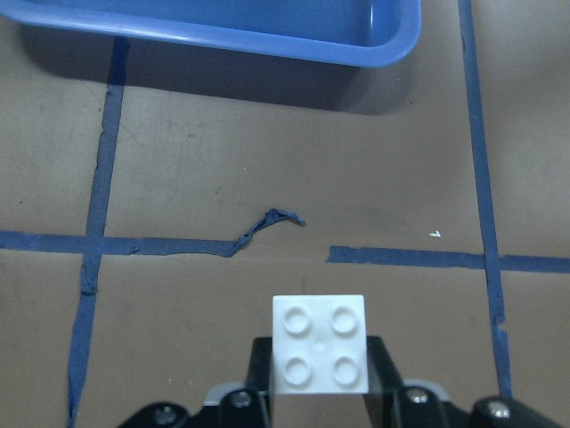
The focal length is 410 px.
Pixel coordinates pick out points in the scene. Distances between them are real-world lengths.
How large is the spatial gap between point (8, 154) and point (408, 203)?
24.2cm

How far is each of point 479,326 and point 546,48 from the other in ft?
0.708

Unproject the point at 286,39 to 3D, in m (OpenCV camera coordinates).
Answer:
(-0.002, -0.100, 0.241)

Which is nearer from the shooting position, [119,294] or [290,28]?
[119,294]

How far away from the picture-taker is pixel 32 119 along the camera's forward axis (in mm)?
246

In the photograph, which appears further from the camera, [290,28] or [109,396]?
[290,28]

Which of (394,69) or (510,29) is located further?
(510,29)

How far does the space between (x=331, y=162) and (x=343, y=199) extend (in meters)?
0.025

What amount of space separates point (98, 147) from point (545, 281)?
289mm

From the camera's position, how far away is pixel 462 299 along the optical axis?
0.821 ft

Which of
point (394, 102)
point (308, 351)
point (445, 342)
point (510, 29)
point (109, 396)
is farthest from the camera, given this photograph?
point (510, 29)

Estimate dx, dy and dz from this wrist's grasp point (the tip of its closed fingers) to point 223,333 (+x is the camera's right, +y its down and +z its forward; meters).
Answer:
(-0.048, 0.007, 0.069)

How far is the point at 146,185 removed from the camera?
24.4 centimetres

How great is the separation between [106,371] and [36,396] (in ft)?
0.117

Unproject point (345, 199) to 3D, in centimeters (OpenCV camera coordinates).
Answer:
(3.4, -0.7, 25.7)

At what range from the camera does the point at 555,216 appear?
0.894 feet

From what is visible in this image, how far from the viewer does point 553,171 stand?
0.281 m

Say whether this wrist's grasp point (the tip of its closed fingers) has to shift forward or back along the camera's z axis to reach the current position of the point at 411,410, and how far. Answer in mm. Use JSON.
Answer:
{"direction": "back", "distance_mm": 53}

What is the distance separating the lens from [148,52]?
26.5cm

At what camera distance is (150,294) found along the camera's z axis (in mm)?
229

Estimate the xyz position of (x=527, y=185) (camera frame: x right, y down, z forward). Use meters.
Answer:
(0.159, -0.018, 0.276)

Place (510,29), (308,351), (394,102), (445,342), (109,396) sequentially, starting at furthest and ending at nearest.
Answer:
(510,29), (394,102), (445,342), (109,396), (308,351)

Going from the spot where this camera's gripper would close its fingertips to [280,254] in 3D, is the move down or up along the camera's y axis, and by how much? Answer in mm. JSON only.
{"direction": "up", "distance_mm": 34}

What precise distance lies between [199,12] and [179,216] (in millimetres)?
141

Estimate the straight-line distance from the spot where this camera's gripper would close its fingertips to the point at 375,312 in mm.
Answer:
91

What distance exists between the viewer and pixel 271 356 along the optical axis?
13.9 centimetres

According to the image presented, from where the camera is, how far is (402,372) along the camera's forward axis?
235 mm
